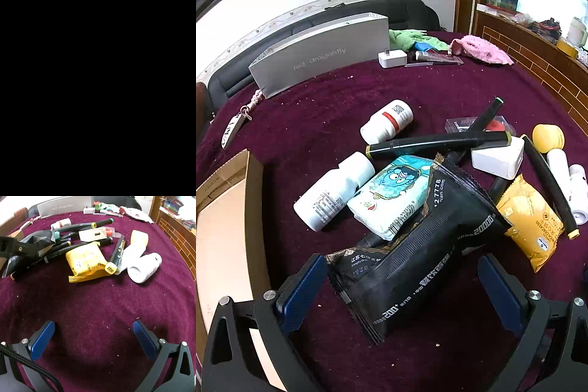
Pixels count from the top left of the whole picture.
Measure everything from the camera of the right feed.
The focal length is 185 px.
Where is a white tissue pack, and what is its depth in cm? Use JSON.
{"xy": [394, 196], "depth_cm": 14.5}
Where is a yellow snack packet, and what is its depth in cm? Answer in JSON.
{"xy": [529, 217], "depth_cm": 13.5}
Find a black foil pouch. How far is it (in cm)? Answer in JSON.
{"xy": [424, 253], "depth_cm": 10.8}
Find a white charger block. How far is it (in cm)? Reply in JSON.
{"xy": [497, 159], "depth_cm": 15.1}
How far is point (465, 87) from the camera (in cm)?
24.9
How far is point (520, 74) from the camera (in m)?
0.278
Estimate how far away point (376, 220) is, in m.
0.138
